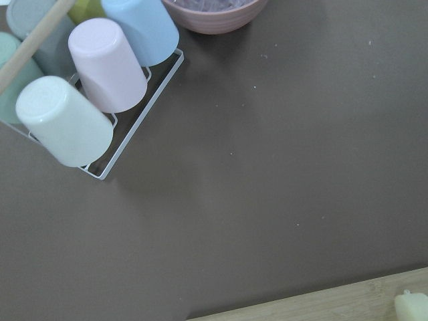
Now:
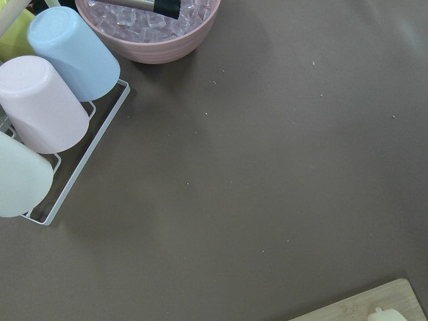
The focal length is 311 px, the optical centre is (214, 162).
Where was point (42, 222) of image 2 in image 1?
[98, 176]
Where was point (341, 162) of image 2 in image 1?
[387, 146]
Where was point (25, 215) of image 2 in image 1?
[83, 168]
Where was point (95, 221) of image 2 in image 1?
[144, 179]
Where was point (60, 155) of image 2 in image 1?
[117, 116]
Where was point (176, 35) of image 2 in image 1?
[234, 6]
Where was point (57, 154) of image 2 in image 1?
[115, 114]
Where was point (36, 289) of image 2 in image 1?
[89, 233]
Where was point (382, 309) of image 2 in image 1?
[411, 292]
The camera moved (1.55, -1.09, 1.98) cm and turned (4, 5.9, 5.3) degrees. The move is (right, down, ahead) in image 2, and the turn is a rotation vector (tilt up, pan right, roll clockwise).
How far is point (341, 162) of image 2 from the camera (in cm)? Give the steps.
Match in image 1: (387, 146)
Lens distortion: small
Without the rotation = (387, 146) rotated by (-4, -5.9, -5.3) degrees = (346, 154)
Parallax in y = 154 − 162 = -8 px, too small to triangulate
Depth by eye ≈ 45.0 cm
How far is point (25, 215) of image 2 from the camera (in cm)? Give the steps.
Match in image 1: (83, 168)
Lens distortion: small
Without the rotation = (83, 168) rotated by (-4, -5.9, -5.3) degrees = (45, 205)
Parallax in x = 45 − 25 = 20 px
Pixels from centre = 45 − 214 = -169 px
Depth = (focal length × move right − pixels from centre × move ahead) / parallax = (311 × 1.55 − (-169) × 1.98) / 20 = (482.05 − (-334.62)) / 20 = 816.67 / 20 = 40.8 cm
